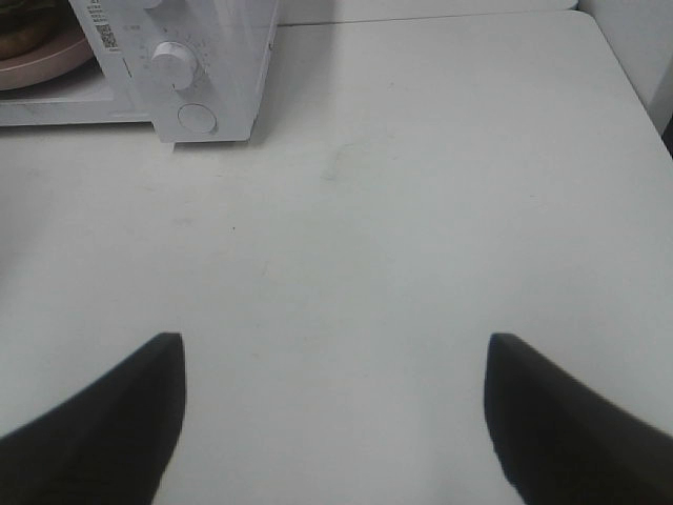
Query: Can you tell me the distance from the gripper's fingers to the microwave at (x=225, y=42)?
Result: 39 centimeters
